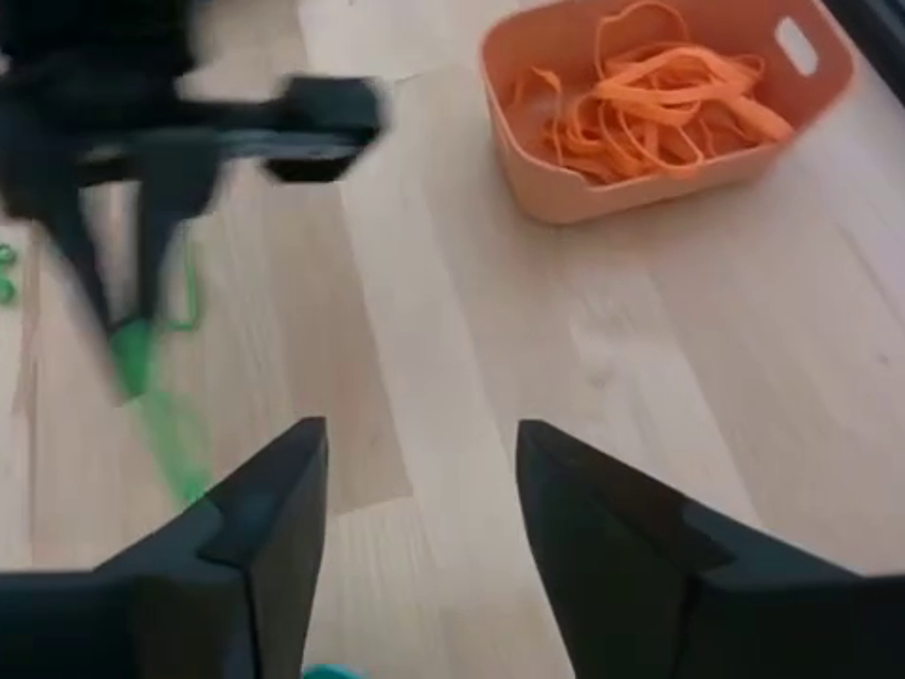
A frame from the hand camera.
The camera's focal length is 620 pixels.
left/right shift for the orange basket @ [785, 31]: right 0.193 meters
